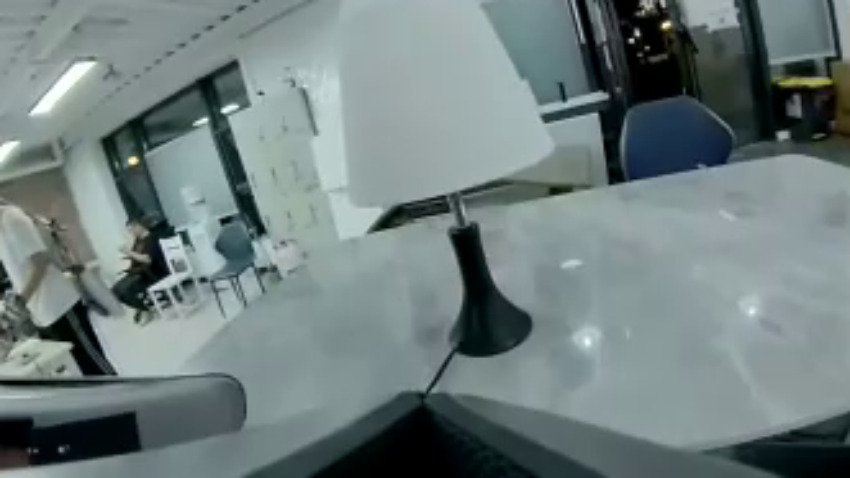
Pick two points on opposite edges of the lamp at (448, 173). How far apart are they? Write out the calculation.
True span ≈ 16.0 cm
Edges: (349, 182), (523, 167)
Apparent span = √((523 - 349)² + (182 - 167)²) = 175 px
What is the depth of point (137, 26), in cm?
293.6
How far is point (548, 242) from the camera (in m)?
0.635
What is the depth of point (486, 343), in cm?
41.0
